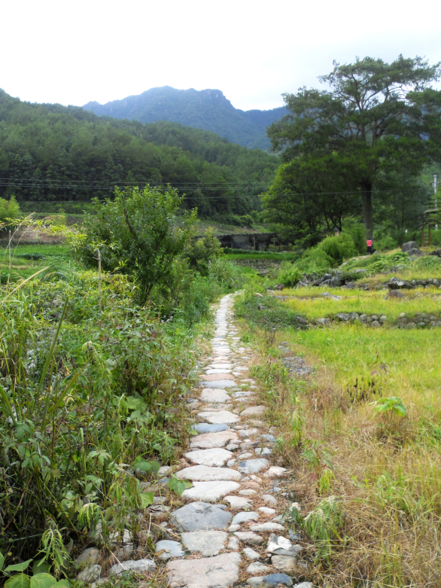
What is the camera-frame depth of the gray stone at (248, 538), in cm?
222.5
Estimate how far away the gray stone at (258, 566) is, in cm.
199.6
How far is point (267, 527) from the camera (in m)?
2.291
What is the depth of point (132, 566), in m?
1.959
